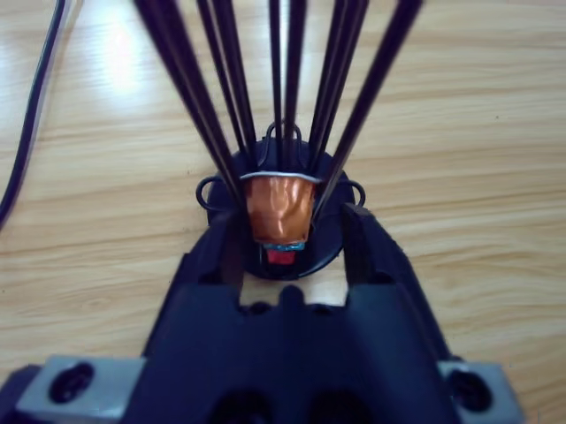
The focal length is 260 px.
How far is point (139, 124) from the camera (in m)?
0.22
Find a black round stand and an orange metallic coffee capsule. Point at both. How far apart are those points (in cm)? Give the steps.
Black round stand: at (323, 247), depth ≈ 18.9 cm
Orange metallic coffee capsule: at (279, 198), depth ≈ 10.6 cm
Difference in the image plane ≈ 3.9 cm
Depth difference = 18.9 - 10.6 = 8.3 cm
Total distance = sqrt(difference in the image plane^2 + depth difference^2) = sqrt(3.9^2 + 8.3^2) = 9.2 cm
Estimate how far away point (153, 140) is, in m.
0.21
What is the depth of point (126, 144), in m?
0.21
